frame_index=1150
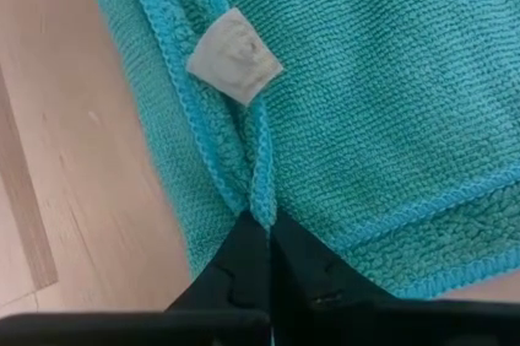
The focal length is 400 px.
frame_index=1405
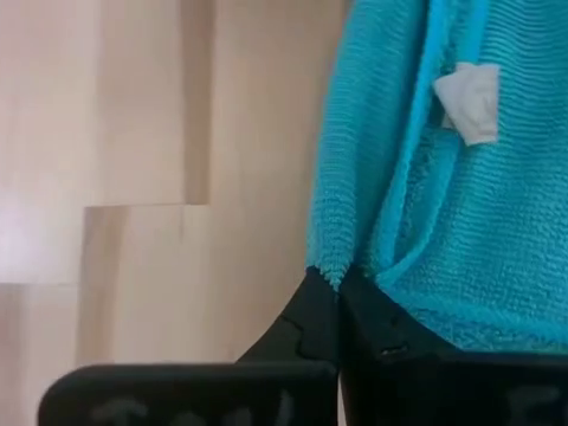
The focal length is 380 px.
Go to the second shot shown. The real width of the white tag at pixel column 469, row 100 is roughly 15 millimeters.
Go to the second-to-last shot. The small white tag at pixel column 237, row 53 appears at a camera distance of 112 millimeters.
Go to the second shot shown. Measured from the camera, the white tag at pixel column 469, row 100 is 105 millimeters away.
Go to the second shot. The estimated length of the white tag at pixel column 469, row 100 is 22 millimeters.
